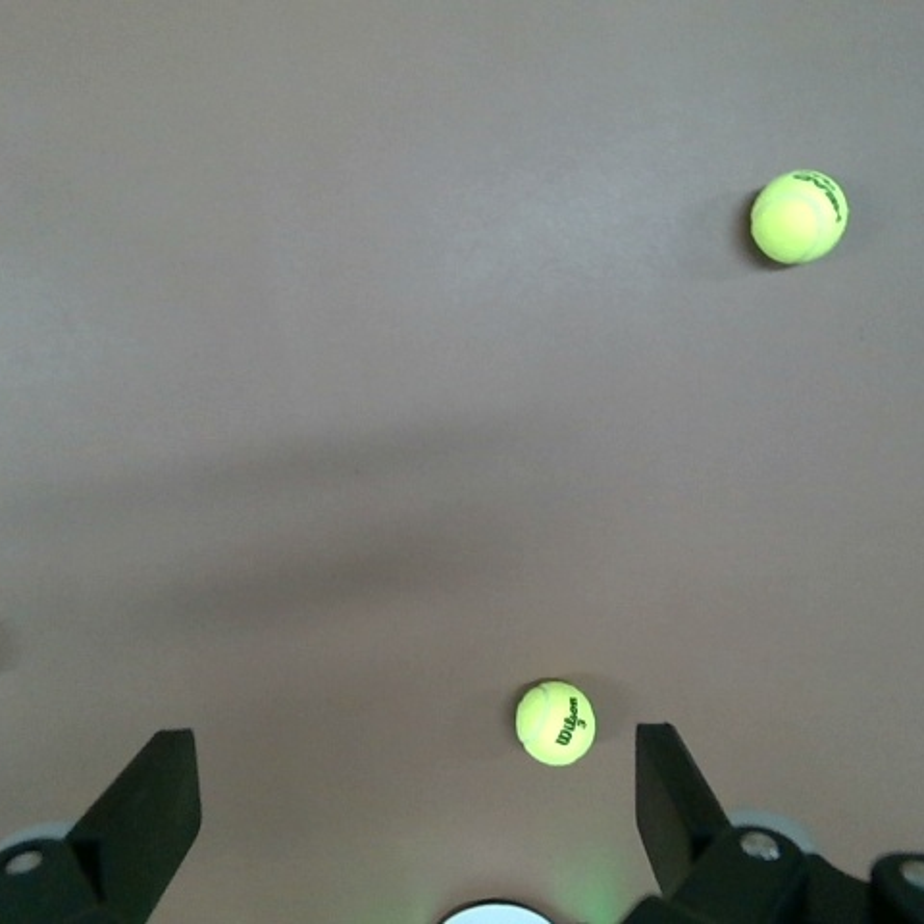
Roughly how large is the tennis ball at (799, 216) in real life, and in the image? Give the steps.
True span: about 6.6 cm
Opposite edges: (751, 216), (847, 216)
Span in pixels = 847 - 751 = 96 px
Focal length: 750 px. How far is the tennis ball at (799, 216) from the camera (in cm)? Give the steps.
Distance from the camera = focal length * true span / span in pixels = 750 * 6.6 / 96 = 51.6 cm
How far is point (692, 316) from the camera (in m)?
0.607
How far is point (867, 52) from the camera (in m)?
0.564
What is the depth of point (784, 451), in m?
0.629
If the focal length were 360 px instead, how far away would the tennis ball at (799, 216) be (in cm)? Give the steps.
Distance from the camera = focal length * true span / span in pixels = 360 * 6.6 / 96 = 24.8 cm
